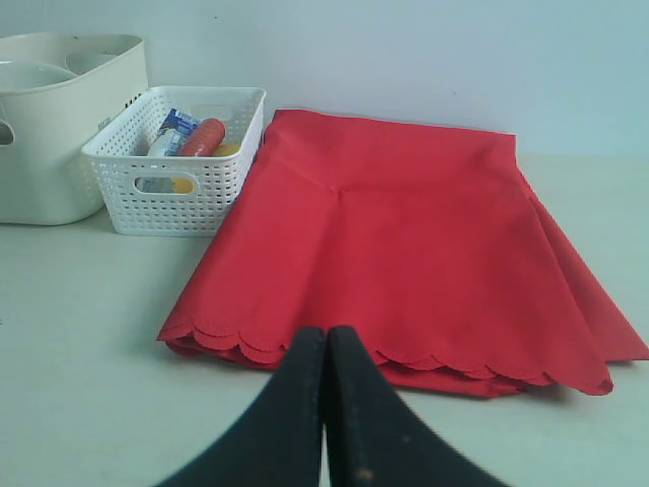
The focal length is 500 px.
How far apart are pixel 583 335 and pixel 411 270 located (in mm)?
136

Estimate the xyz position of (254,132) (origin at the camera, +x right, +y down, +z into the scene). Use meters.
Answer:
(-0.074, -0.098, 0.540)

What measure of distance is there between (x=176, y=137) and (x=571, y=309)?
0.41 meters

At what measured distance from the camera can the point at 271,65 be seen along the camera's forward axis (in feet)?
2.11

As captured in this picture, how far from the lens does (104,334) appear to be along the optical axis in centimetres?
38.0

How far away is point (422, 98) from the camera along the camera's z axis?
0.64 metres

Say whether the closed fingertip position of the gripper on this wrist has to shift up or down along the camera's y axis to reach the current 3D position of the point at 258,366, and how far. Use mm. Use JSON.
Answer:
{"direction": "down", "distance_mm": 65}

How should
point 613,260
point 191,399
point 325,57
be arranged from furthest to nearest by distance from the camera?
point 325,57, point 613,260, point 191,399

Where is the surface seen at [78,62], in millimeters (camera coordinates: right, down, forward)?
(-319, -210, 660)

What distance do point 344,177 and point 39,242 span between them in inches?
12.59

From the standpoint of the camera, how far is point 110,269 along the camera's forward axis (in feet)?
1.48

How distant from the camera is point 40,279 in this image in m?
0.44

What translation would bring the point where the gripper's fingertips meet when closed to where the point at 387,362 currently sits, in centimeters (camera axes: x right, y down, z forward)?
(4.3, 6.2, 22.3)

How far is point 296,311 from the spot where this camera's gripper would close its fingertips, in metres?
0.26

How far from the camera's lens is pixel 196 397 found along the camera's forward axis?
0.33 metres

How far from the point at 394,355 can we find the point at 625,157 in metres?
0.50

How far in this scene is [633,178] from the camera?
1.986 feet

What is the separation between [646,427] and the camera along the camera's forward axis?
31.4 centimetres

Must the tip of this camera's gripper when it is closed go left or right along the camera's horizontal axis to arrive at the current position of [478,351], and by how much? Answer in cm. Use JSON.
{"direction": "right", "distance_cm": 10.4}

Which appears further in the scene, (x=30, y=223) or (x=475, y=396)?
(x=30, y=223)

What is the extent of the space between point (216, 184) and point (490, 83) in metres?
0.37

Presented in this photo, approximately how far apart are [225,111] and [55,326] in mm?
346

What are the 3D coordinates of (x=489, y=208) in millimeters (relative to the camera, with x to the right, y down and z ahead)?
(170, -15, 512)

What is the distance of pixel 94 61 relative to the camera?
657 mm

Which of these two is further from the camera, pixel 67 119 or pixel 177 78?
pixel 177 78

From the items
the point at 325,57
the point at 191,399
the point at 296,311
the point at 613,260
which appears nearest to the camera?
the point at 191,399
